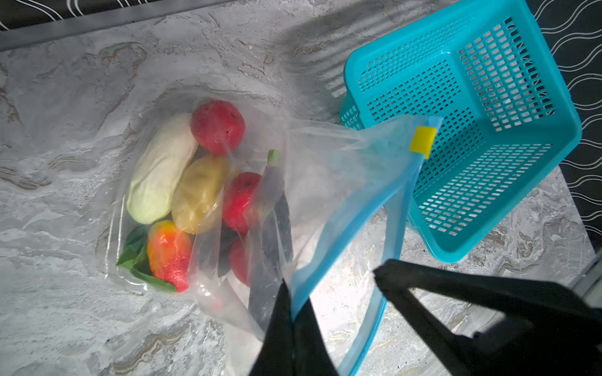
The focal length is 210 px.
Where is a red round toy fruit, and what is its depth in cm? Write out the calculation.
Position in the image: (218, 126)
Endpoints: (197, 141), (238, 111)
Span in the image = √((238 − 197)² + (141 − 111)²) = 51 px
Physical span ≈ 5.9 cm
Depth = focal length × physical span / span in the image = 210 × 5.9 / 51 = 24.3 cm
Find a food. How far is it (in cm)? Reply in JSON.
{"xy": [161, 163], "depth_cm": 23.3}
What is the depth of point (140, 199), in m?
0.225
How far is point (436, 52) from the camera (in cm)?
39.4
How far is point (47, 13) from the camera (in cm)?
26.7
